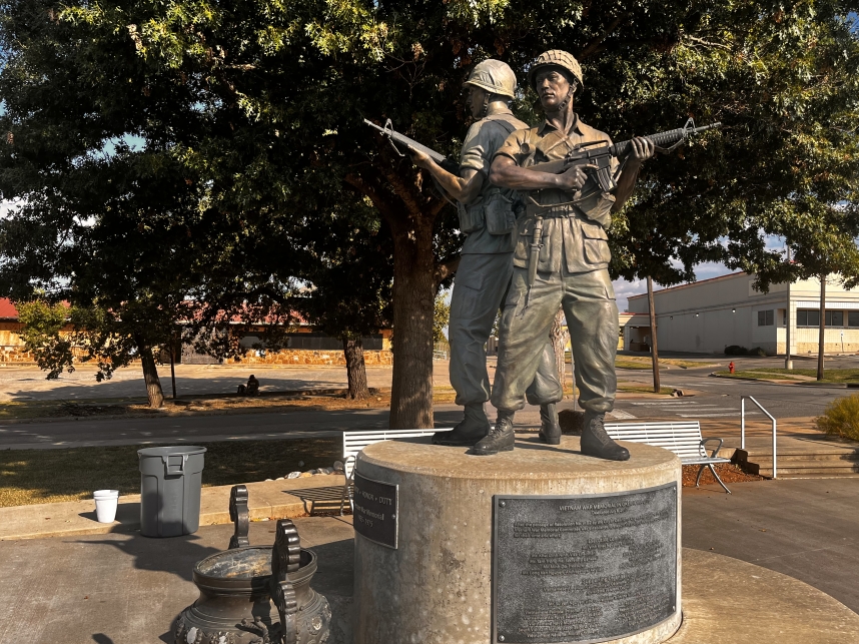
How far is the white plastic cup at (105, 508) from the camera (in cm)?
769.5
